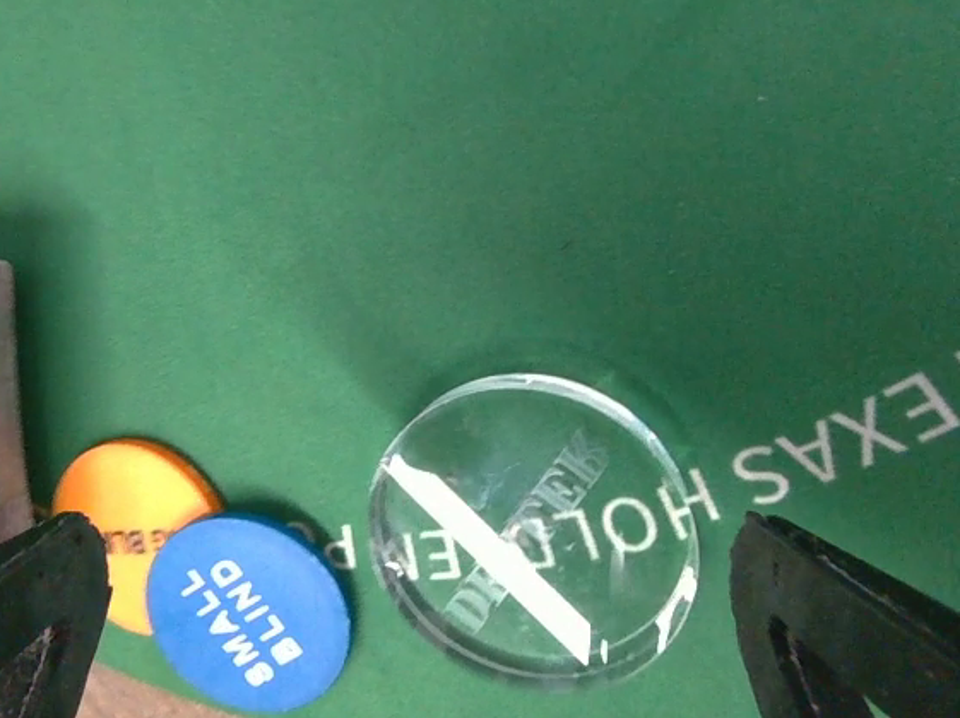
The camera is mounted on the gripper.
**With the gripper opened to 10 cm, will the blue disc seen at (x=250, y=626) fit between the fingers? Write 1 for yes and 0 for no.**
1

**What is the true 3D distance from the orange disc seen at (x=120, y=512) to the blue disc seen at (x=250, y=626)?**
4.1 cm

